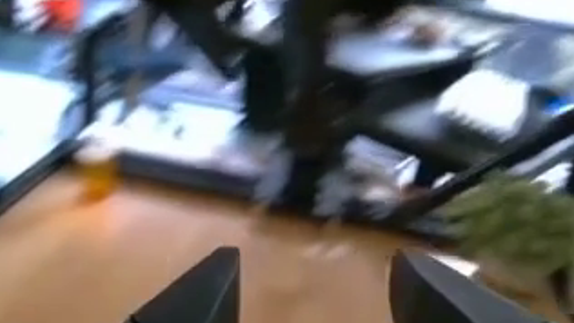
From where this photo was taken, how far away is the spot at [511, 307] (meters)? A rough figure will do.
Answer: 0.08
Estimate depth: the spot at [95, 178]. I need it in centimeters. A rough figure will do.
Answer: 86
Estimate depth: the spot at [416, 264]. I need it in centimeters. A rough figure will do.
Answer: 10
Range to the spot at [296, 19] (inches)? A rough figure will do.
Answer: 12
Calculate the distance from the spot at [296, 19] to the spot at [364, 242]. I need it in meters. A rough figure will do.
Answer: 0.60
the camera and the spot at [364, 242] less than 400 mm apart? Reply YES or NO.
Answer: NO
